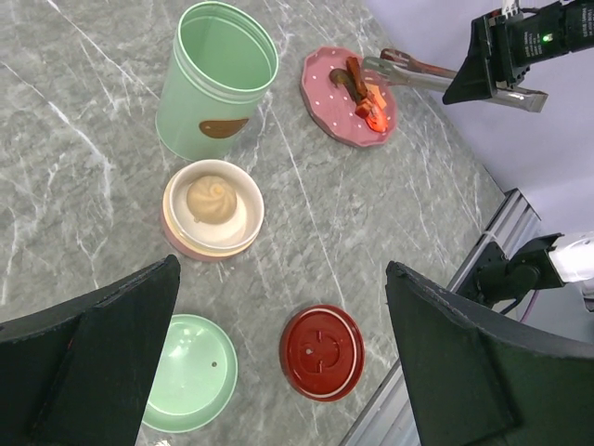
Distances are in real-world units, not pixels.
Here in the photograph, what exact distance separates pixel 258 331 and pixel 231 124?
0.808 ft

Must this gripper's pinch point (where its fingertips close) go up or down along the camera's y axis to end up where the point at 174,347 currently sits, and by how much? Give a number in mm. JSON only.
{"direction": "down", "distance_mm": 112}

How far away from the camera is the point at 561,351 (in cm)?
6.1

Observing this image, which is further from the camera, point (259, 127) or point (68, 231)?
point (259, 127)

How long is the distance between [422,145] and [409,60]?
20.2 centimetres

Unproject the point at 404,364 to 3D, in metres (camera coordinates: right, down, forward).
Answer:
(0.037, 0.048, 0.125)

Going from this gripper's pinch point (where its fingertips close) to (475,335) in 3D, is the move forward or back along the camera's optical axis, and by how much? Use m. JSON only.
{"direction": "back", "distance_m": 0.073}

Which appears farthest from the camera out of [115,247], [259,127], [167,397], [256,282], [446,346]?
[259,127]

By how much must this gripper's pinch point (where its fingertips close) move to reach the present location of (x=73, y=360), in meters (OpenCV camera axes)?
(-0.043, 0.012, -0.069)

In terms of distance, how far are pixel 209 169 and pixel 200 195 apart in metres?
0.04

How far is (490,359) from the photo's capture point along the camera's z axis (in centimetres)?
7.0

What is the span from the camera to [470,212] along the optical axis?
2.331 ft

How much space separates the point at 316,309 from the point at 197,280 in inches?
6.24

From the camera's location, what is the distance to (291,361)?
1.443 feet

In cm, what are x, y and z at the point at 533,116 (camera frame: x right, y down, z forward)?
(47.0, -21.5, 71.2)

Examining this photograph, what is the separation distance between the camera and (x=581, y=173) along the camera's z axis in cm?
71.1

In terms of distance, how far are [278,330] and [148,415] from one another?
17.0 centimetres

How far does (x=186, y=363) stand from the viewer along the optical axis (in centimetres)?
38.3

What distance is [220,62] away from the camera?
432 mm

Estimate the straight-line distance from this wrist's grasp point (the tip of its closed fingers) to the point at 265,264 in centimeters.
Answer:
33.0

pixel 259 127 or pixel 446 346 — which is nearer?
pixel 446 346

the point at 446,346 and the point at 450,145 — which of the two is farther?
the point at 450,145

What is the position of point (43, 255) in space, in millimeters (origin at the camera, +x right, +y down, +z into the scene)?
(-257, 30, 366)

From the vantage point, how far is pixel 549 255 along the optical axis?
51.9 cm

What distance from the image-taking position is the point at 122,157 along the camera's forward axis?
17.05 inches

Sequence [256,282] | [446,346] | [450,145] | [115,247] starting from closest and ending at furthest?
[446,346]
[115,247]
[256,282]
[450,145]

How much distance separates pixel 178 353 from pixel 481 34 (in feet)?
1.72
